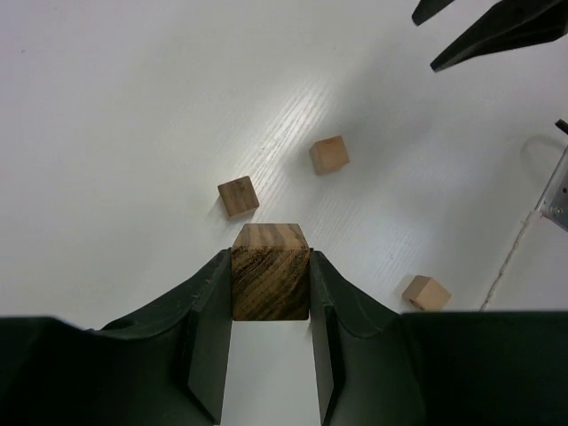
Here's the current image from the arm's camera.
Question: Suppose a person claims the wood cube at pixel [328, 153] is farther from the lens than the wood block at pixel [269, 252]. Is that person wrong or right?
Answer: right

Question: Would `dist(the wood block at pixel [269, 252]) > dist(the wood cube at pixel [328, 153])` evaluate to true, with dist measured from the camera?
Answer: no

